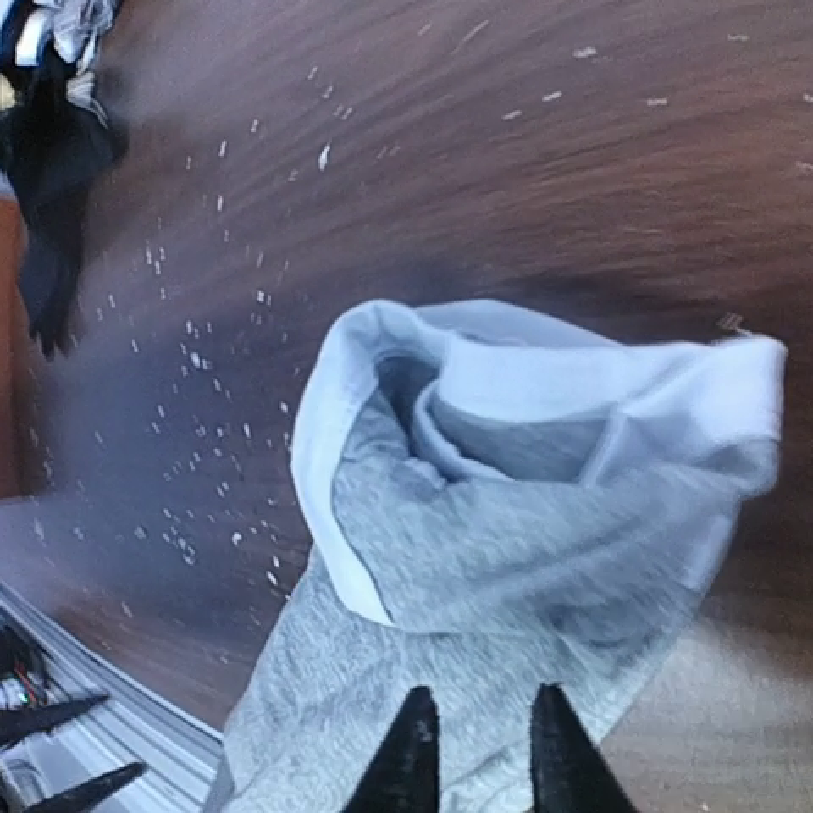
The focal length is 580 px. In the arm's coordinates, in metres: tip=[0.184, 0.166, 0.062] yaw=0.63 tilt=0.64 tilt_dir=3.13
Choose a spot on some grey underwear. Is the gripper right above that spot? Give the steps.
Grey underwear: pixel (503, 559)
Where the gripper would land: (555, 643)
Error right in the image ≈ -0.007 m
Error up in the image ≈ 0.023 m
Image right, in the arm's axes = (cos(yaw), sin(yaw)) = (cos(0.63), sin(0.63)) = (0.808, 0.589)
Image up, in the arm's axes = (-sin(yaw), cos(yaw)) = (-0.589, 0.808)
Move = error right × image right + error up × image up = -0.007 × (0.808, 0.589) + 0.023 × (-0.589, 0.808) = (-0.019, 0.014) m
Target = tip + move = (0.184, 0.166) + (-0.019, 0.014) = (0.165, 0.180) m
Length of the move = √((-0.019)² + 0.014²) = 0.024 m
Lined up (within 0.02 m)? 0.024 ≥ 0.02, so no
